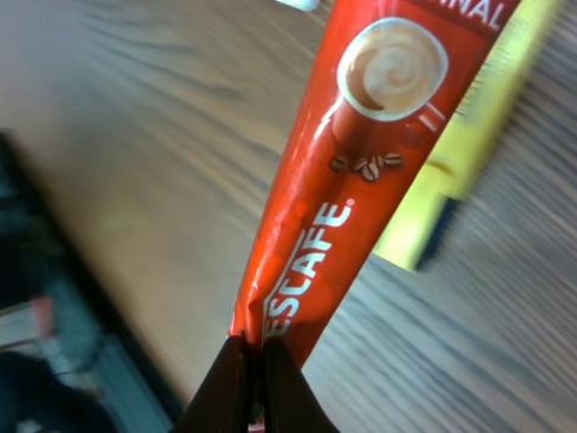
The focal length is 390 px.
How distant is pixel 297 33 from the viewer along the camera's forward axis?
0.602 ft

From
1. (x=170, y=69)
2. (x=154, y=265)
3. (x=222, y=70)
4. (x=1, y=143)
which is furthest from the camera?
(x=1, y=143)

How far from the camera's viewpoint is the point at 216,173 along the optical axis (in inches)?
8.90

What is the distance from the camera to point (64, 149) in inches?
12.44

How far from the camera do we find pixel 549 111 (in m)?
0.138

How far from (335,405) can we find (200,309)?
10.3cm

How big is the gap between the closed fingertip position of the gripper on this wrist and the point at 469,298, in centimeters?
10.5

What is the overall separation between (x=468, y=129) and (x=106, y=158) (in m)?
0.248

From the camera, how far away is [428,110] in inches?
2.76

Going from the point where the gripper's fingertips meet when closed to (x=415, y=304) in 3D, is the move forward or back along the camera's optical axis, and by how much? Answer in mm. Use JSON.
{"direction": "forward", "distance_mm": 81}

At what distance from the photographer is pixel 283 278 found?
0.272ft

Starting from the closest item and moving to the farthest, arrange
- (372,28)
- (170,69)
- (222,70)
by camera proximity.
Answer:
(372,28) → (222,70) → (170,69)

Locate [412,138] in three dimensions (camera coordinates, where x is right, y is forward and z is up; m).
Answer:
(0.022, 0.072, 0.014)

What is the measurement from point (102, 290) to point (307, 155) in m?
0.296

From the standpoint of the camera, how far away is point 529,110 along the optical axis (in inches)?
5.56

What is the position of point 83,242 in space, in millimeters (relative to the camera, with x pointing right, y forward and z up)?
(-176, 321, -22)

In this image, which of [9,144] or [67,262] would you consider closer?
[67,262]

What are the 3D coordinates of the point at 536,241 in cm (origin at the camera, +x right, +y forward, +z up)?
(9.0, 14.7, -0.9)

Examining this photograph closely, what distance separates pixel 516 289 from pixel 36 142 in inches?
15.04

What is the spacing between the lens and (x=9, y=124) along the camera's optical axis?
36.7 centimetres

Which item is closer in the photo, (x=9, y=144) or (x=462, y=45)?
(x=462, y=45)

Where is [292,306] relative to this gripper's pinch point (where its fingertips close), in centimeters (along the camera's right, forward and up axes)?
(0.8, -0.8, 1.5)

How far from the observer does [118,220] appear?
28.9 cm

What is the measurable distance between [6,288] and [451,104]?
1.107 ft

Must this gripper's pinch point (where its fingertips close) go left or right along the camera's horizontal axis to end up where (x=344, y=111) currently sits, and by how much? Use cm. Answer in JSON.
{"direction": "right", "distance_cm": 1.7}

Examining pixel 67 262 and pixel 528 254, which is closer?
pixel 528 254

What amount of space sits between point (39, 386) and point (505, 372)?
1058 mm
